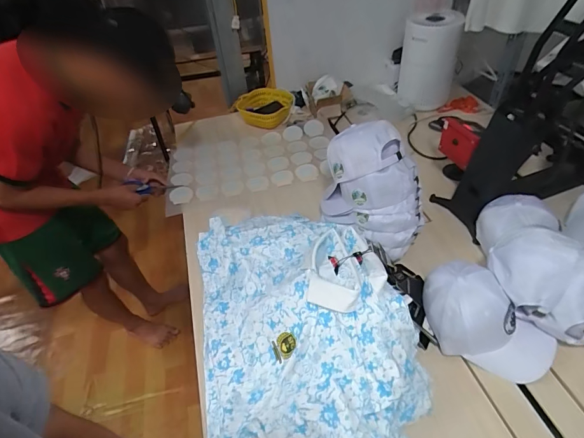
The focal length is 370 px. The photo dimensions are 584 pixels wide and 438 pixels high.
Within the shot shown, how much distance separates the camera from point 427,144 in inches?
49.72

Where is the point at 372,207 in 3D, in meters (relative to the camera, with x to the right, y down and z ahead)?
(0.182, -0.025, 0.838)

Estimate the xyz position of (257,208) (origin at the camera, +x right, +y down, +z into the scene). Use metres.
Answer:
(-0.106, -0.033, 1.151)

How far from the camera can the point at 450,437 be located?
26.71 inches

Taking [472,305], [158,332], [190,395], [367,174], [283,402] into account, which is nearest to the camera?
[283,402]

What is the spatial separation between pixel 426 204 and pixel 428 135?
35.5cm

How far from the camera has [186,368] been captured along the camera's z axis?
1500mm

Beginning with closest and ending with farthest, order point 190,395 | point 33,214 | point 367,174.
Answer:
point 367,174 → point 33,214 → point 190,395

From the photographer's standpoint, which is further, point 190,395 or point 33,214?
point 190,395

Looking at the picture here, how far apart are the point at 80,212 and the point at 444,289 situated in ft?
3.750

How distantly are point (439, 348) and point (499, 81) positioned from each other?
1.060 meters

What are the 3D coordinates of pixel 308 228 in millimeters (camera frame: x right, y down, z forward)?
(40, 24, 886)

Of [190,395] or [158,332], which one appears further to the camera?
[158,332]

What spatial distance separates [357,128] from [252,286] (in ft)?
1.378

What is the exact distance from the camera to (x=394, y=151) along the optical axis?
2.722ft

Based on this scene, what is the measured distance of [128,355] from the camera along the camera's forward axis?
5.188 ft

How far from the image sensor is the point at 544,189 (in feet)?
3.362

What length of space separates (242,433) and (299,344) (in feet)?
0.562

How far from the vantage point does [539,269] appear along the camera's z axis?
66.6 cm

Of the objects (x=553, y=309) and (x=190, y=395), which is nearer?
(x=553, y=309)

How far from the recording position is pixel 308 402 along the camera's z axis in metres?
0.616

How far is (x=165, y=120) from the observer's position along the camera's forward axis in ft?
8.838

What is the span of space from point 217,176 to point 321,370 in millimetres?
735
